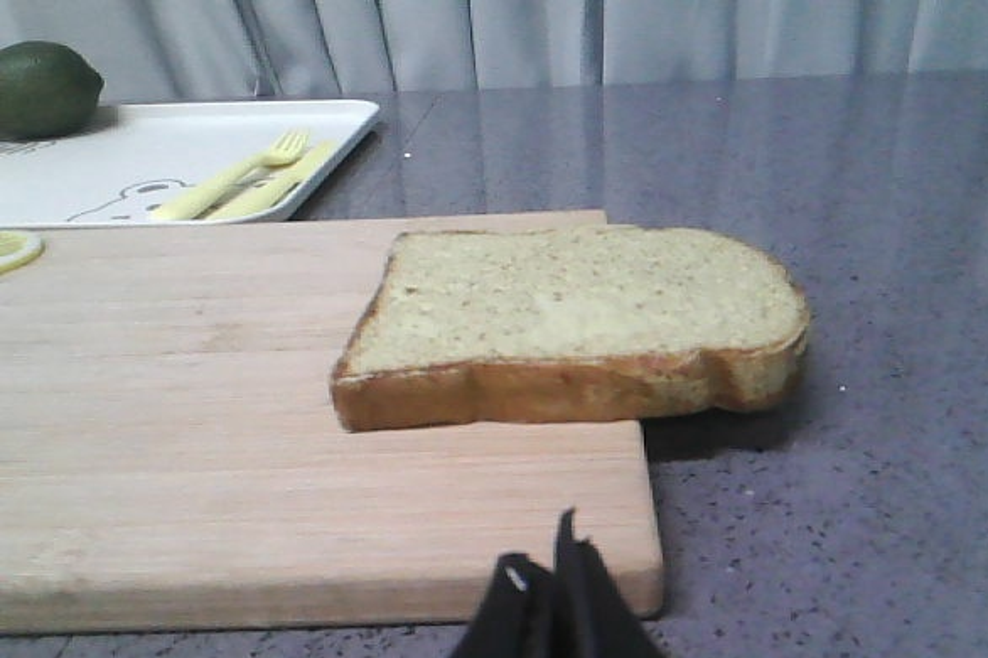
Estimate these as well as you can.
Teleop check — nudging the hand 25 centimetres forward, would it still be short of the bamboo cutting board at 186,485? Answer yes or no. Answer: no
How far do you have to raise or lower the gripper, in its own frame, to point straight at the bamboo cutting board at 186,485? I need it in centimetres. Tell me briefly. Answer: Shift 3.3 centimetres down.
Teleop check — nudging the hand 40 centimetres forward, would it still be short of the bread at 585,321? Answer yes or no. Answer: no
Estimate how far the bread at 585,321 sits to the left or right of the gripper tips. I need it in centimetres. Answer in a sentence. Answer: Measured left/right from the fingertips, the bread at 585,321 sits 1.2 centimetres to the right.
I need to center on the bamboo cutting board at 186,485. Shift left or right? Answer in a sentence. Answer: Relative to my fingers, the bamboo cutting board at 186,485 is on my left.
